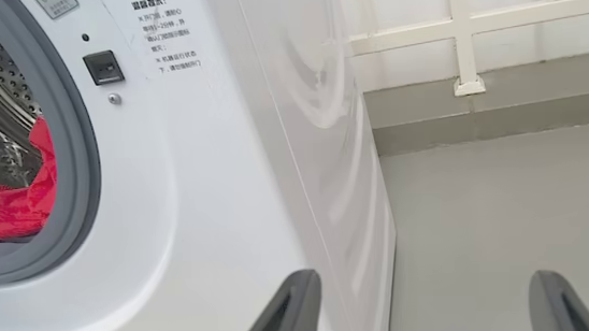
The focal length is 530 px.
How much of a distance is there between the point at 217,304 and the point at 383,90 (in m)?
0.885

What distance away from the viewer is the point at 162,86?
37.6cm

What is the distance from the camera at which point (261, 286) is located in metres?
0.444

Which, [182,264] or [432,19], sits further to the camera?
[432,19]

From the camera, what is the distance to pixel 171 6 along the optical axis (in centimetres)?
34.8

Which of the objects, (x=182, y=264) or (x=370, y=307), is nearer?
(x=182, y=264)

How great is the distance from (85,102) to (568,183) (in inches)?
29.54

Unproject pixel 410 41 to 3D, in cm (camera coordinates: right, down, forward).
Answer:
(24.2, -26.1, 109.8)

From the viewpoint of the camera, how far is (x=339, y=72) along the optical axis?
24.80 inches

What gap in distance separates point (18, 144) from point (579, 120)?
953mm

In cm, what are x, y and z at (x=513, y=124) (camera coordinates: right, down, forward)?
(44.9, -8.9, 103.5)

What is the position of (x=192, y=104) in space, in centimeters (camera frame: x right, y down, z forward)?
(-6.5, -4.0, 37.7)

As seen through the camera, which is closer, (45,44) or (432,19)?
(45,44)

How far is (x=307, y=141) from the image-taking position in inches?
18.80

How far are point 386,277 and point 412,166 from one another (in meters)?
0.395

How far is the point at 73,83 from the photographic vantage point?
41.2 centimetres

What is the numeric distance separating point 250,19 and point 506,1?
2.888ft

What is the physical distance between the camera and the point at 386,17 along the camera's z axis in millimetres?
1140

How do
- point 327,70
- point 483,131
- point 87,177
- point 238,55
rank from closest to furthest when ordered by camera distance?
point 238,55, point 87,177, point 327,70, point 483,131

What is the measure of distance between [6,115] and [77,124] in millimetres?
358

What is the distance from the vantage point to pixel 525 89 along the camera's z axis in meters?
1.070

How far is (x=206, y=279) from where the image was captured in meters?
0.452

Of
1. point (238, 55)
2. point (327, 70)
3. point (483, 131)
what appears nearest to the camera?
point (238, 55)
